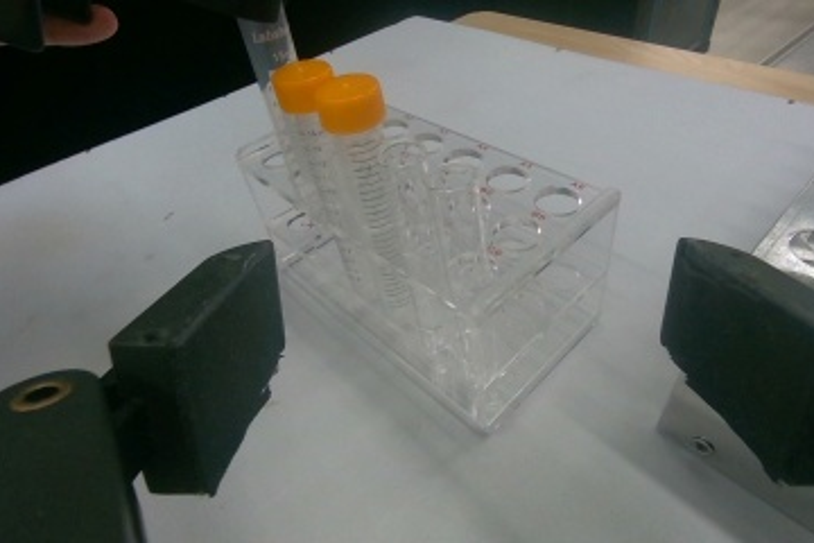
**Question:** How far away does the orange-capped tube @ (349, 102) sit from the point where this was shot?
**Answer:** 146 millimetres

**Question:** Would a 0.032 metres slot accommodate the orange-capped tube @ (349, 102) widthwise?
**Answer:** Yep

